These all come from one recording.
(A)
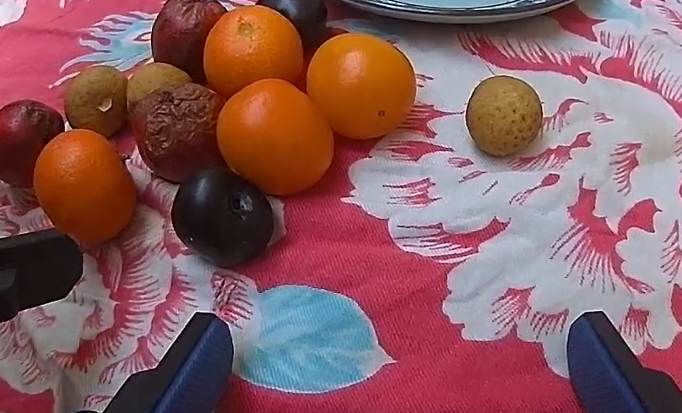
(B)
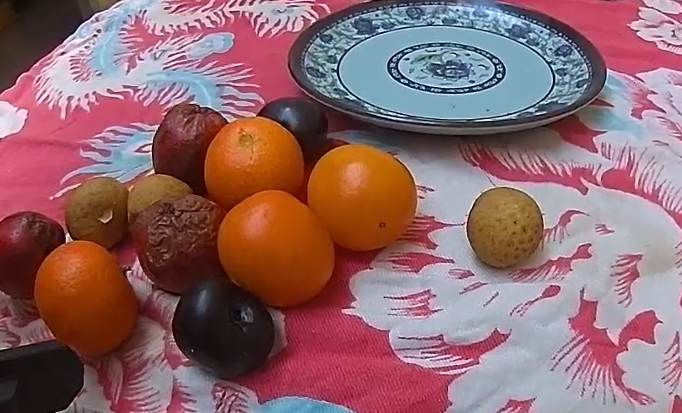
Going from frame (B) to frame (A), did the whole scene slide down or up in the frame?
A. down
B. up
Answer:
B
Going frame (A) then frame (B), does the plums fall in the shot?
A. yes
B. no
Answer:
A
